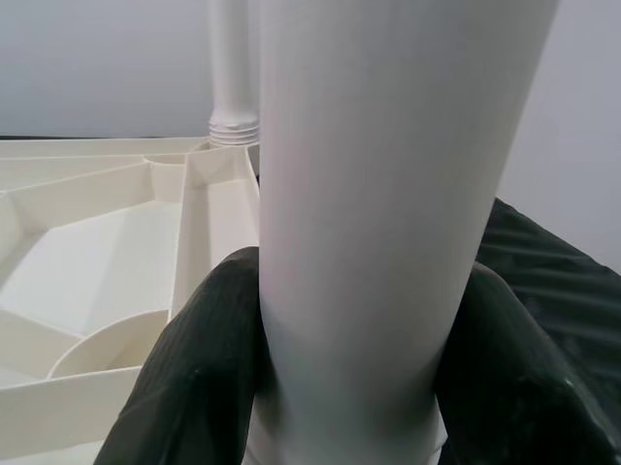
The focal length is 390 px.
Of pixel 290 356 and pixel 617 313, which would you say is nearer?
pixel 290 356

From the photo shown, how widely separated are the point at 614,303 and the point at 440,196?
0.19 metres

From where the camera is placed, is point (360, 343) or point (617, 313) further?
point (617, 313)

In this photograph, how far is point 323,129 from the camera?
5.2cm

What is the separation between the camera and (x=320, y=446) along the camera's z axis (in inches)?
2.73

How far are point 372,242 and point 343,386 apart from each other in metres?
0.03

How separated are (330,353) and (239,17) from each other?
0.44 meters

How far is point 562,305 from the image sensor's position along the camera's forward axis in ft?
0.61

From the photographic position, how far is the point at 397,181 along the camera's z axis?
52mm

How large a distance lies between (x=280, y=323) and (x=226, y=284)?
12mm

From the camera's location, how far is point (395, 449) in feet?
0.23

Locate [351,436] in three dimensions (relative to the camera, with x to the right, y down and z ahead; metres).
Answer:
(0.007, 0.036, 0.068)

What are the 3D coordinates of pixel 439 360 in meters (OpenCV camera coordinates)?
(0.022, 0.023, 0.068)

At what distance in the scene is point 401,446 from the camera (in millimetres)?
71

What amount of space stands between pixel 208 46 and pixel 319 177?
458 millimetres

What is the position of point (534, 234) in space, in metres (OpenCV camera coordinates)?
(0.144, 0.005, 0.251)

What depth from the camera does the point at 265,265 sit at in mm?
64

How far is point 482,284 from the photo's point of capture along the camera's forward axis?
6.7 centimetres

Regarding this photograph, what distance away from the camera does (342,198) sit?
0.05 meters
